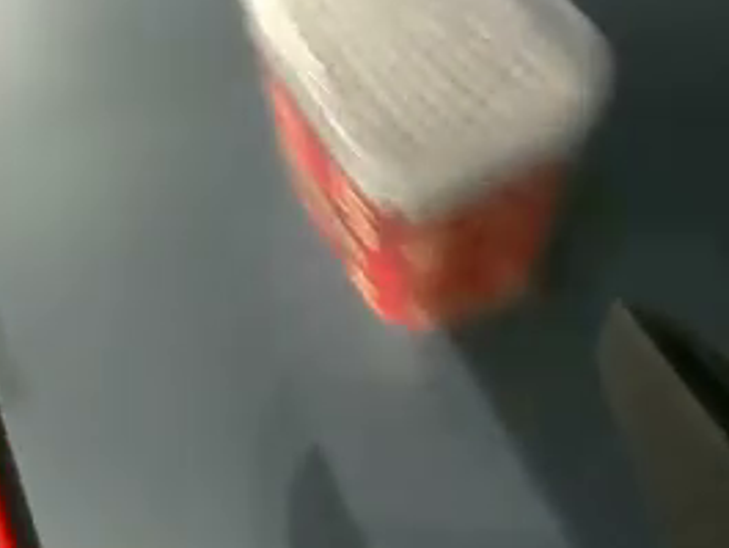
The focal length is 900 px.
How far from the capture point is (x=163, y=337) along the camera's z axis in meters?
0.272

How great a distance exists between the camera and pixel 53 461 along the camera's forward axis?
253 millimetres

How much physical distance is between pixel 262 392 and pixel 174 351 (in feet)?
0.103

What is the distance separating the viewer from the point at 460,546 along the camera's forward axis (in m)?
0.237

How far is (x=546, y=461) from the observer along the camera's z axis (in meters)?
0.249

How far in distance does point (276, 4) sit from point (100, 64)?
4.85 inches

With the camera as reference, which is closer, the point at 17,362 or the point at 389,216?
the point at 389,216

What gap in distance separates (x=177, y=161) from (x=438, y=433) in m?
0.129

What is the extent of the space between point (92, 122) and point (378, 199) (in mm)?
151

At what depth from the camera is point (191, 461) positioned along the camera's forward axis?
0.825 ft

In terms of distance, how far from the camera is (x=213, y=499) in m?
0.246

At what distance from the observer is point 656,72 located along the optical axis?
12.37 inches

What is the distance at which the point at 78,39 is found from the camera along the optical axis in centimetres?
34.0

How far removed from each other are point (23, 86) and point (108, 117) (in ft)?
0.134

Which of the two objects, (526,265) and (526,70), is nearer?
(526,70)

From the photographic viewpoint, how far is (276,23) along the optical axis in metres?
0.233

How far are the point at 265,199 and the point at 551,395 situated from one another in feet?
0.352

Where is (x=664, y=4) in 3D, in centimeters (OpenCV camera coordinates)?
(9.5, -8.8, 33.0)

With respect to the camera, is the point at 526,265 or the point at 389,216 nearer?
the point at 389,216

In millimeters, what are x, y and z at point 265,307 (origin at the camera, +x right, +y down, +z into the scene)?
(-31, 10, 275)

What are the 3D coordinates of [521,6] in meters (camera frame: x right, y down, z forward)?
(0.034, -0.061, 0.225)
